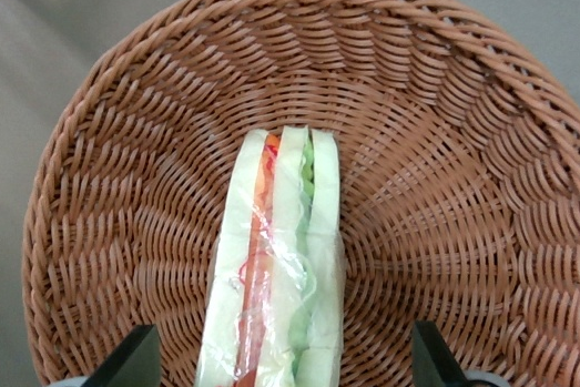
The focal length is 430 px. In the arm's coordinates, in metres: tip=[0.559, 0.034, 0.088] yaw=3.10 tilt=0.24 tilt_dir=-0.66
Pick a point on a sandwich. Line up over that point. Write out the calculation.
Sandwich: at (276, 266)
Where the gripper would land: (282, 309)
Offset right in the picture: about -0.005 m
Offset up in the picture: about 0.015 m
Picture right, in the arm's axes = (cos(yaw), sin(yaw)) = (cos(3.10), sin(3.10)) = (-0.999, 0.042)
Picture up, in the arm's axes = (-sin(yaw), cos(yaw)) = (-0.042, -0.999)
Move = offset right * picture right + offset up * picture up = -0.005 * (-0.999, 0.042) + 0.015 * (-0.042, -0.999) = (0.004, -0.015) m
Target = tip + move = (0.559, 0.034) + (0.004, -0.015) = (0.563, 0.019) m
Length of the move = sqrt(0.004^2 + (-0.015)^2) = 0.016 m
Lined up before moving (within 0.02 m)? 0.016 < 0.02, so yes
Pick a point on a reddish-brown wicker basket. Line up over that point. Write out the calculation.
Reddish-brown wicker basket: at (478, 177)
Where the gripper would land: (282, 309)
Offset right in the picture: about 0.084 m
Offset up in the picture: about 0.047 m
Picture right, in the arm's axes = (cos(yaw), sin(yaw)) = (cos(3.10), sin(3.10)) = (-0.999, 0.042)
Picture up, in the arm's axes = (-sin(yaw), cos(yaw)) = (-0.042, -0.999)
Move = offset right * picture right + offset up * picture up = 0.084 * (-0.999, 0.042) + 0.047 * (-0.042, -0.999) = (-0.086, -0.043) m
Target = tip + move = (0.559, 0.034) + (-0.086, -0.043) = (0.473, -0.009) m
Length of the move = sqrt((-0.086)^2 + (-0.043)^2) = 0.096 m
Lined up before moving (within 0.02 m)? 0.096 >= 0.02, so no
